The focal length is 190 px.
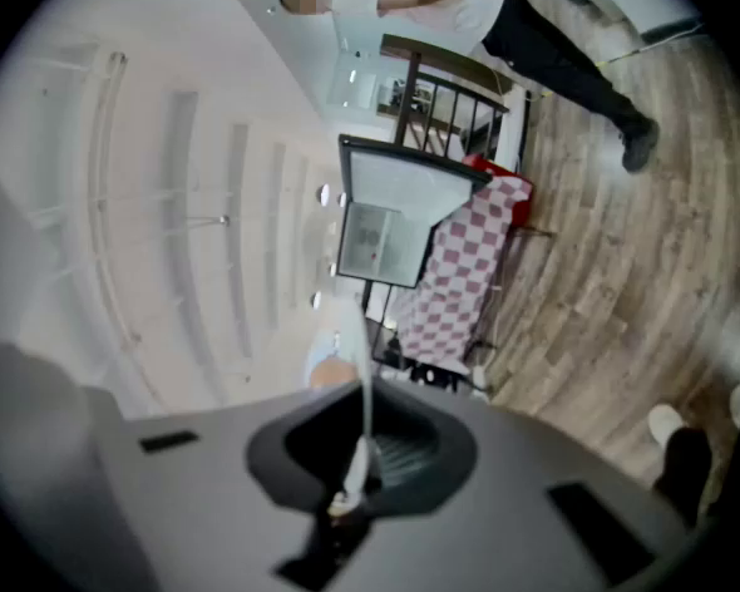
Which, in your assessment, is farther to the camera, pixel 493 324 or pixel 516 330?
pixel 493 324

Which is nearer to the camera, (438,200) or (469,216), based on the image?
(438,200)

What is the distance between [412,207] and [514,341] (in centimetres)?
111.3

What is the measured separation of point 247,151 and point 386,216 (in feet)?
12.087

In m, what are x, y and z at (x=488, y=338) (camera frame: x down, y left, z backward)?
(0.344, -0.951, -1.364)

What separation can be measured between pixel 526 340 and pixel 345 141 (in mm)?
1399

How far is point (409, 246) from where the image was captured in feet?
3.739

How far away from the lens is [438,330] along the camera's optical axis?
3.470 ft

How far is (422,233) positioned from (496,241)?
0.381 meters

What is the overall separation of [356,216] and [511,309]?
1.235m

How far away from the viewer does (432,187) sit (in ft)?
1.822

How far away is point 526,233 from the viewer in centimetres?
107.5

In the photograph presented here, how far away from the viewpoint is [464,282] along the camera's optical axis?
3.011 ft

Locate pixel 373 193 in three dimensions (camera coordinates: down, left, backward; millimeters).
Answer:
(-414, -14, -702)

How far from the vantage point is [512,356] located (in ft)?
3.555

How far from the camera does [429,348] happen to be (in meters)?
1.123

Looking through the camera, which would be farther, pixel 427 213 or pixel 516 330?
pixel 516 330

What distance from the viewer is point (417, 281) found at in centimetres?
102.8

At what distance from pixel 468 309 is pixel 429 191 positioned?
688mm

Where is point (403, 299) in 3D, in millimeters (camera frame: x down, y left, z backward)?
(24, -247, -1385)

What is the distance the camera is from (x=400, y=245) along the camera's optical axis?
3.736 ft

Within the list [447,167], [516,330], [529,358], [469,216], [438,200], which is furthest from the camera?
[516,330]

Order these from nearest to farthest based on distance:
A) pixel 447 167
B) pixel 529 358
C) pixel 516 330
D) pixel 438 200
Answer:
pixel 447 167 < pixel 438 200 < pixel 529 358 < pixel 516 330
